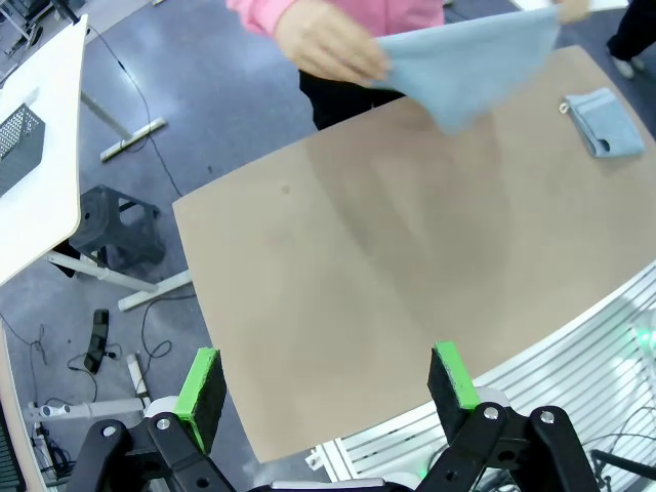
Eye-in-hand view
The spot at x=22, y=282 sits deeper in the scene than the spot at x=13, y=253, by 1.04m.
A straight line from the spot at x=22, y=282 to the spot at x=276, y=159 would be 2.30m long.
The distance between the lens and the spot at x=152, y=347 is 1.67m.
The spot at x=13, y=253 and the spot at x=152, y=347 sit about 0.92m from each other.
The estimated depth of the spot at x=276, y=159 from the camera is 0.80m.
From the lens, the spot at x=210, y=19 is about 2.25m away.
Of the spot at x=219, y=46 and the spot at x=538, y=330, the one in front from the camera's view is the spot at x=538, y=330.
